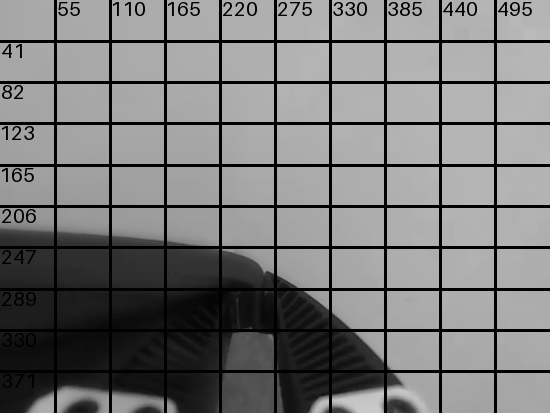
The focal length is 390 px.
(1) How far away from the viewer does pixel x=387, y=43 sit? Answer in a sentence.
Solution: Relative to the camera, pixel x=387, y=43 sits at a depth of 9.7 inches.
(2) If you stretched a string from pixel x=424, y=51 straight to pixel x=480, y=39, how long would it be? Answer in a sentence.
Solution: Taking depth into account, pixel x=424, y=51 and pixel x=480, y=39 are 1.6 inches apart.
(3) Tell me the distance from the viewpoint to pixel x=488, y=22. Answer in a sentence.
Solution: The camera's distance to pixel x=488, y=22 comes out to 10.1 inches.
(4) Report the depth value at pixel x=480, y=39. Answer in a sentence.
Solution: Along the camera's viewing axis, pixel x=480, y=39 is 10.0 inches out.
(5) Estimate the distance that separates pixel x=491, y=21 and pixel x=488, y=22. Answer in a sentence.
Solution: The 3D distance between pixel x=491, y=21 and pixel x=488, y=22 comes to 0.1 inches.
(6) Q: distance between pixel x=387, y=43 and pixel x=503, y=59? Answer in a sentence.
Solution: The Euclidean distance from pixel x=387, y=43 to pixel x=503, y=59 measures 3.1 inches.
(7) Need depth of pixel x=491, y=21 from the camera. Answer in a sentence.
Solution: In camera coordinates, pixel x=491, y=21 has a depth of 10.1 inches.
